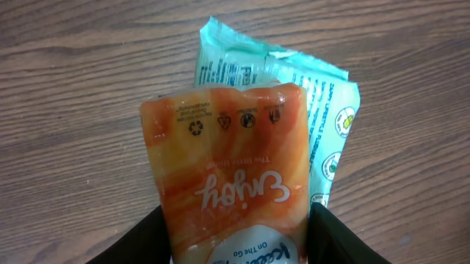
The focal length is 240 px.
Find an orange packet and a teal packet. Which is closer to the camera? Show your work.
Orange packet: at (225, 135), depth ≈ 7.4 cm
Teal packet: at (240, 62), depth ≈ 9.7 cm
Compare the depths: 7.4 < 9.7
Closer: orange packet
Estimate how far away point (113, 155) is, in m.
0.202
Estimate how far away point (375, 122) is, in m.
0.222
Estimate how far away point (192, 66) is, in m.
0.199
